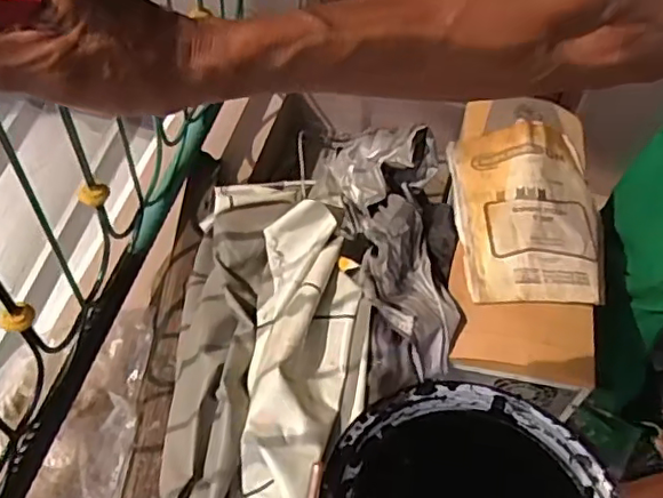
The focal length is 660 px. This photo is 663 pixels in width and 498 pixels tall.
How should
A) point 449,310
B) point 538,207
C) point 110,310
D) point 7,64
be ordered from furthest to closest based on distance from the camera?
point 110,310
point 538,207
point 449,310
point 7,64

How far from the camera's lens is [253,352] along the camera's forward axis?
3.074 ft

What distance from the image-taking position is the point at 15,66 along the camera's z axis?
240 millimetres

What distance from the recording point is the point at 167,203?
1176mm

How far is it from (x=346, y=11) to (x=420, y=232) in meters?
0.612

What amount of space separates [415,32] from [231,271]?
75.5 cm

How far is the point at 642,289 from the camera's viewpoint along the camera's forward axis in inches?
38.22

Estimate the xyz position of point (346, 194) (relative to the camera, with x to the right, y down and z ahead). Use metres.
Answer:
(0.027, -0.094, 1.136)

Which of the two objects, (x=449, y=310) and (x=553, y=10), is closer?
(x=553, y=10)

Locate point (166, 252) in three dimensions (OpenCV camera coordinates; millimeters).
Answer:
(-297, 7, 1181)

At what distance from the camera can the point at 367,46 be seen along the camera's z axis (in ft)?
1.022

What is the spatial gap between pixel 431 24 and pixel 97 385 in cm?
90.5

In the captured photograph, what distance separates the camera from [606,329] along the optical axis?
1139 millimetres

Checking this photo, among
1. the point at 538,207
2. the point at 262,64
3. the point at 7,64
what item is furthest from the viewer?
the point at 538,207

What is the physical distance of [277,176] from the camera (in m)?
1.305

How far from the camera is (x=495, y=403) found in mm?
237

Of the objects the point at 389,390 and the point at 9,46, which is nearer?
the point at 9,46

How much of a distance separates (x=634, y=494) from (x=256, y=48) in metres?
0.562

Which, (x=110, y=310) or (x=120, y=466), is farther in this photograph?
(x=110, y=310)

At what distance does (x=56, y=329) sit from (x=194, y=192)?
1.124 ft

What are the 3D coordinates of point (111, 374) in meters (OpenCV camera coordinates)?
(-0.357, 0.203, 1.065)

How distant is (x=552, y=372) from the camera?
2.583 feet

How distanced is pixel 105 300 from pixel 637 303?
81.3 cm
